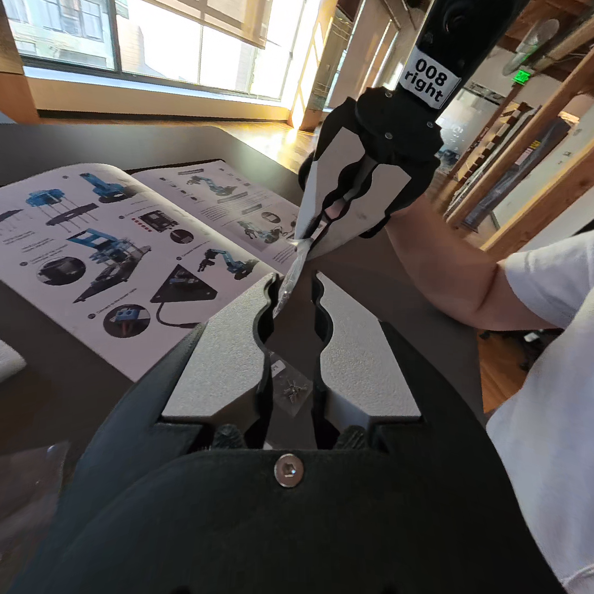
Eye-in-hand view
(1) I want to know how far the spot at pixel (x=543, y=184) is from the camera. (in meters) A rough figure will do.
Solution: 4.94 m
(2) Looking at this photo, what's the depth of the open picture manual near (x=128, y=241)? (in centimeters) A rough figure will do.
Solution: 27 cm
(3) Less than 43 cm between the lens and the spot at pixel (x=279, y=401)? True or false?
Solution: true
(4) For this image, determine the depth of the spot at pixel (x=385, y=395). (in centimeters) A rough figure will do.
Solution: 7 cm
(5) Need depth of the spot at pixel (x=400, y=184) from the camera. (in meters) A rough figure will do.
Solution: 0.18 m
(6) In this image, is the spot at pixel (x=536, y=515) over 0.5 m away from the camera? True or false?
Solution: false
